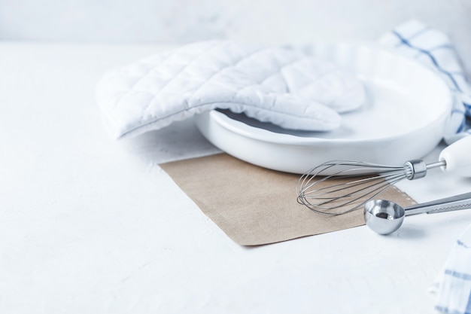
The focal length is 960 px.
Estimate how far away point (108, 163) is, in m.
0.881
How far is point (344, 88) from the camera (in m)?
0.988
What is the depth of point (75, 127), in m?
0.956
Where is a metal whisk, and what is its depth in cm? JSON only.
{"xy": [373, 181], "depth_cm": 86.2}
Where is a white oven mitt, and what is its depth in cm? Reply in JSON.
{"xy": [227, 88], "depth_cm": 89.4}
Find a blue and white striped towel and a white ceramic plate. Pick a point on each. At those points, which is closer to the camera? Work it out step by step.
Blue and white striped towel: pixel (439, 61), depth ≈ 108.1 cm
White ceramic plate: pixel (361, 132), depth ≈ 93.9 cm
Comparison: 93.9 < 108.1
Closer: white ceramic plate
